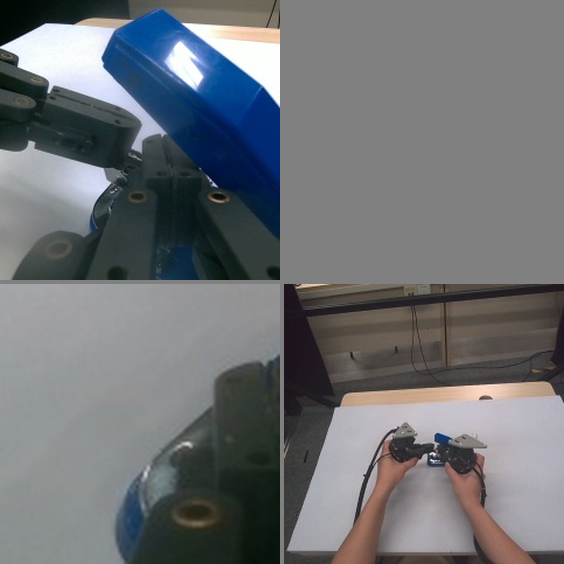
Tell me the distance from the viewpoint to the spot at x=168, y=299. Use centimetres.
19.3 cm or so.
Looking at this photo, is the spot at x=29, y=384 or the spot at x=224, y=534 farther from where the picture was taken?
The spot at x=29, y=384 is farther.
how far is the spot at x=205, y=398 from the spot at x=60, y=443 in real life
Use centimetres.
Approximately 4.1 cm.
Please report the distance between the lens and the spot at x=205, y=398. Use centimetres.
Approximately 17.1 cm.
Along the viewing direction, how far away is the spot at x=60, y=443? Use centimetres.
Around 16.1 cm.
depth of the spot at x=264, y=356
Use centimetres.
18.1 cm from the camera.
